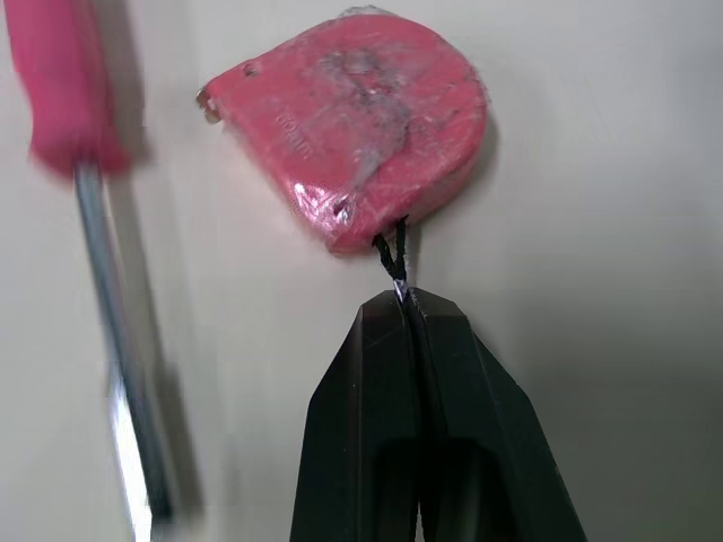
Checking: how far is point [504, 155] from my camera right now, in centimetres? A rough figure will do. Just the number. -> 11
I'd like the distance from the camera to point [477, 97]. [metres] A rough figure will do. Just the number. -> 0.10
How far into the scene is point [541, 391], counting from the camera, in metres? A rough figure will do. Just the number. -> 0.09
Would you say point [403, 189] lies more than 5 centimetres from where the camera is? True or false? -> True.
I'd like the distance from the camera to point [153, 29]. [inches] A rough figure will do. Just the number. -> 5
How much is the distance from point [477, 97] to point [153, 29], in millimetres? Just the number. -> 96
